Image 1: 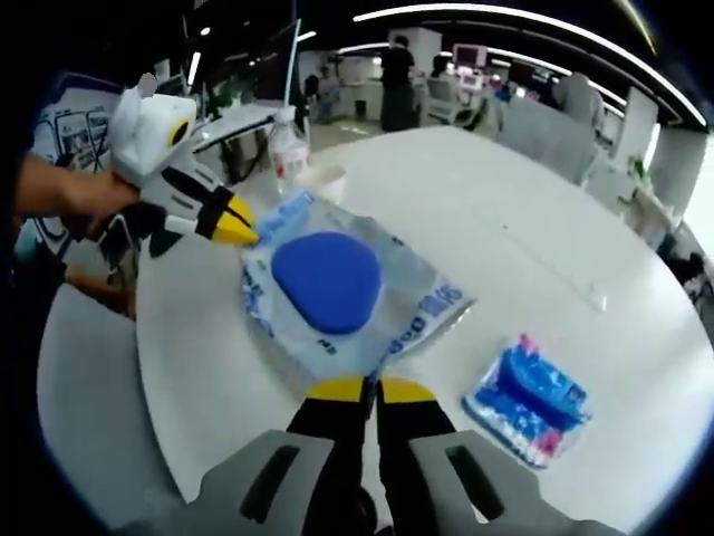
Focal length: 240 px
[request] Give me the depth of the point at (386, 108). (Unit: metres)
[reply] It's roughly 2.902 m from the lens.
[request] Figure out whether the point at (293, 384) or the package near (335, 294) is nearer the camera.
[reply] The nearer one is the package near (335, 294).
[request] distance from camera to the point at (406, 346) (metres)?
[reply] The point at (406, 346) sits about 0.123 m away.
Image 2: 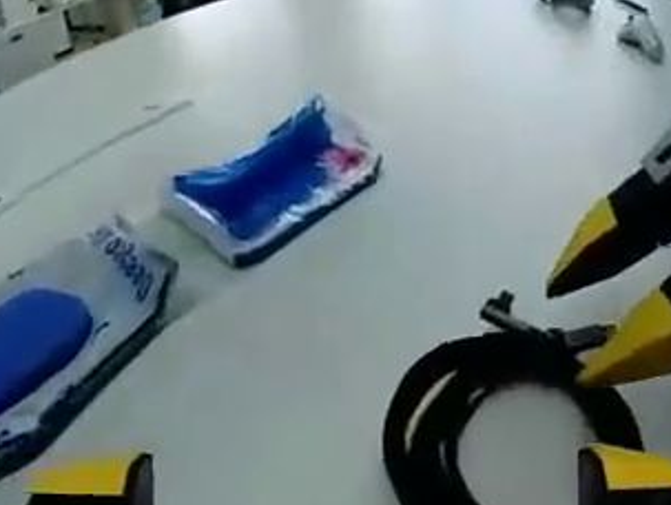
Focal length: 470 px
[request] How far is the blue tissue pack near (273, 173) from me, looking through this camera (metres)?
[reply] I'd say 0.304 m.
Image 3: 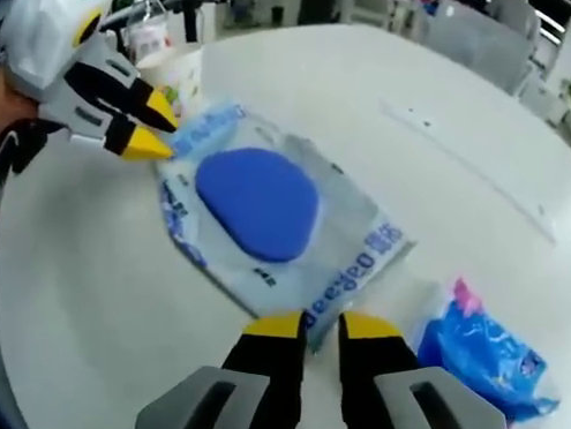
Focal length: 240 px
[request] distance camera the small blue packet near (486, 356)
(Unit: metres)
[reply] Maybe 0.091 m.
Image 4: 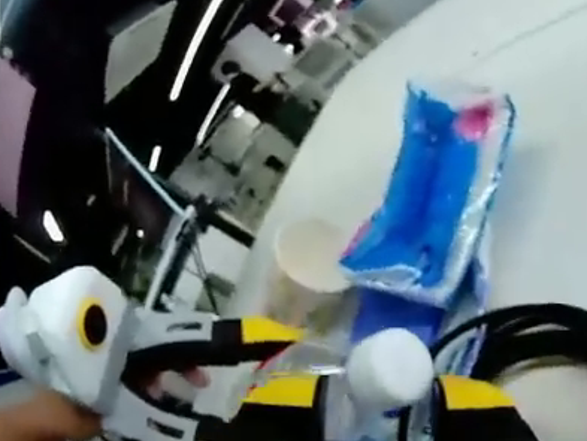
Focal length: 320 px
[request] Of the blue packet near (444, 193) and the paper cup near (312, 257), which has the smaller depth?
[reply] The blue packet is closest.
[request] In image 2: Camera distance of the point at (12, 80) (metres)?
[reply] Somewhere near 2.276 m.
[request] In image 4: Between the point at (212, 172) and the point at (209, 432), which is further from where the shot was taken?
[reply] Looks like the point at (212, 172).
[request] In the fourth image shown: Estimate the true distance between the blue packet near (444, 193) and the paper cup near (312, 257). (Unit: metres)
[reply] Approximately 0.104 m.
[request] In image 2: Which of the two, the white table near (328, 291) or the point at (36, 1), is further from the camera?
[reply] the point at (36, 1)
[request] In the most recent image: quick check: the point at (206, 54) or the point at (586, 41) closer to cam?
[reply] The point at (586, 41) sits closer.
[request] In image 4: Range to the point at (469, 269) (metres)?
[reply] Close to 0.143 m.
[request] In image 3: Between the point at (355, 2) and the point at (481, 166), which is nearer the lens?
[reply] The point at (481, 166).
